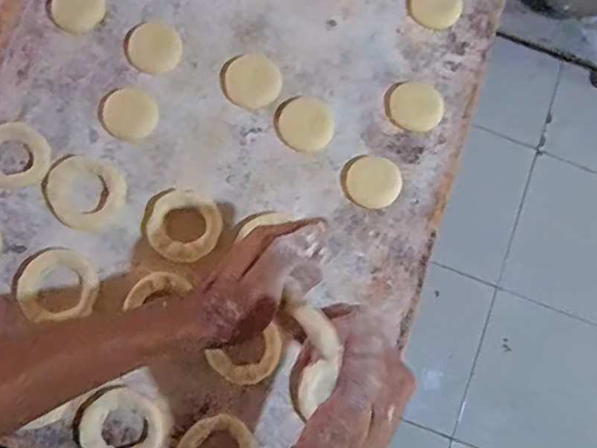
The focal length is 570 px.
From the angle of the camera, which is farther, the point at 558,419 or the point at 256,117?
the point at 558,419

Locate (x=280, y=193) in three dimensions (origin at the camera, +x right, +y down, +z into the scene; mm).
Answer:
(-16, -26, 495)

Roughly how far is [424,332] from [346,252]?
3.325 feet

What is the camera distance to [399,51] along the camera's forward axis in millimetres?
538

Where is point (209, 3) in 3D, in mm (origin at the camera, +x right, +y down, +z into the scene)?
(-82, -203, 518)

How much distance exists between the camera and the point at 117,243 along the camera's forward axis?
1.530 feet

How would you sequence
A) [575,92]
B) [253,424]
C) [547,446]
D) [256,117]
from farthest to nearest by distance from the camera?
[575,92] > [547,446] > [256,117] > [253,424]

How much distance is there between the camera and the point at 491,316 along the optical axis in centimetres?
144.6

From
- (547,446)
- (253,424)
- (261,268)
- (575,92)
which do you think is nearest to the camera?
(261,268)

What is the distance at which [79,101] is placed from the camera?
48.5cm

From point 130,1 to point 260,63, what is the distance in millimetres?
133

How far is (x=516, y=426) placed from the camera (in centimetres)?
139.4

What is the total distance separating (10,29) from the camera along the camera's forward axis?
501 millimetres

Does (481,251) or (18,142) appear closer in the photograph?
(18,142)

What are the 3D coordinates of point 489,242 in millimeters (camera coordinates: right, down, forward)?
(496, 48, 1512)

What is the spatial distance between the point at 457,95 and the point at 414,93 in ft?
0.163

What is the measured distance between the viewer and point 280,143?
502 mm

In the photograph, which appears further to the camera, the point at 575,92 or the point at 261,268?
the point at 575,92

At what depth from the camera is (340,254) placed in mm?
492

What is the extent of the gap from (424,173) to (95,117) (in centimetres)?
29.6

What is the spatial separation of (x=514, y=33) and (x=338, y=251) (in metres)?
1.368

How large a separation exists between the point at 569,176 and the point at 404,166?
1233 millimetres

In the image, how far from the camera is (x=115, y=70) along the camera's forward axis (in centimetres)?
49.3
